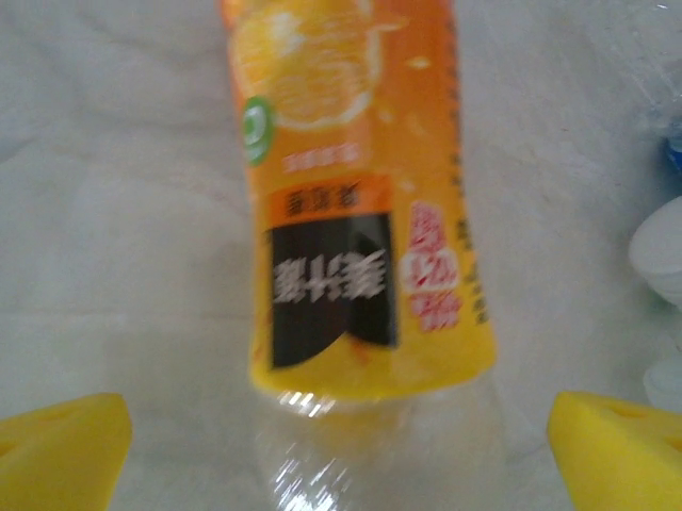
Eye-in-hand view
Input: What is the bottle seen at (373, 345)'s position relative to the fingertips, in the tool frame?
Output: 7 mm to the right, 20 mm up, 2 mm back
